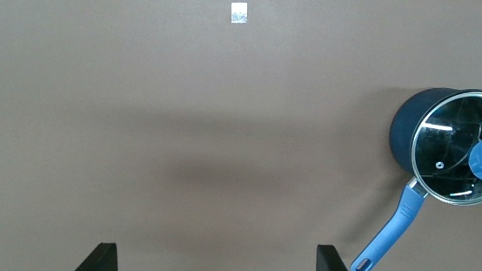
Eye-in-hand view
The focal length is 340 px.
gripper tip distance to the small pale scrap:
44 cm
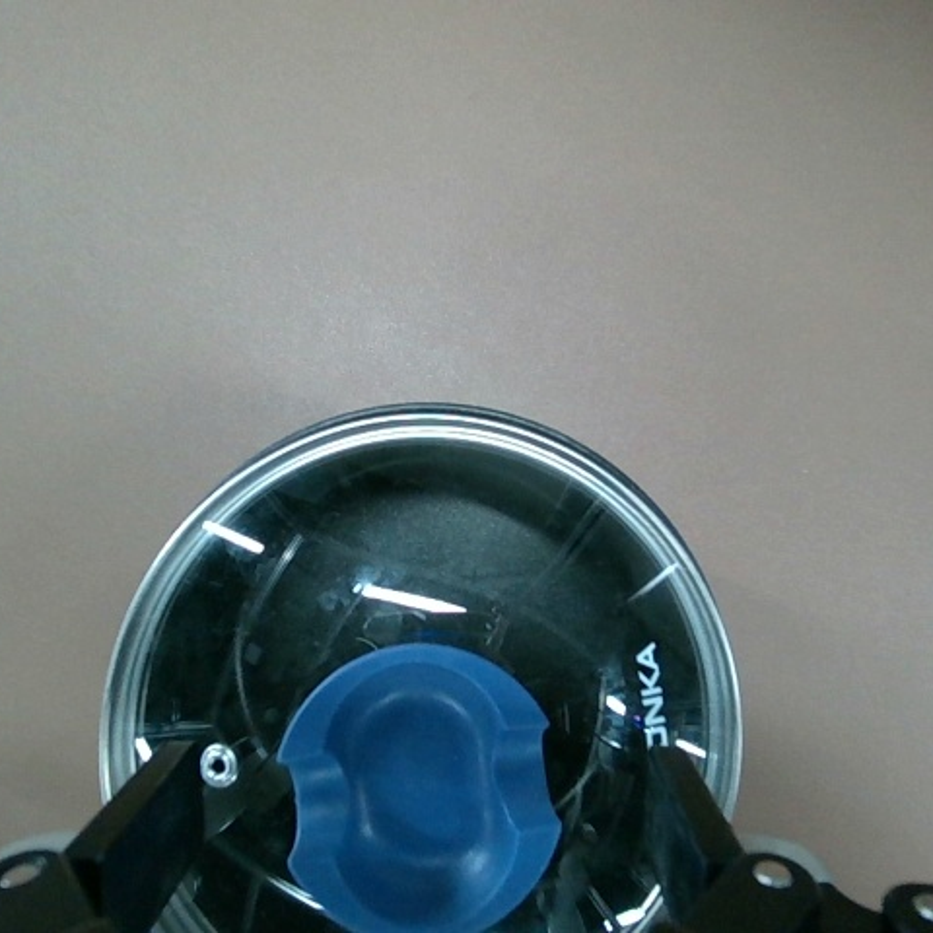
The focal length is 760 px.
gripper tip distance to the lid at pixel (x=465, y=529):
7 cm
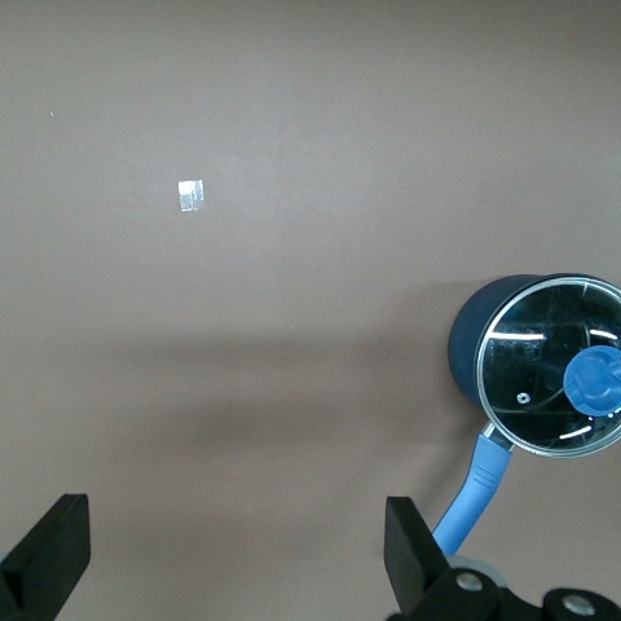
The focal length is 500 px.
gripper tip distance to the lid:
40 cm
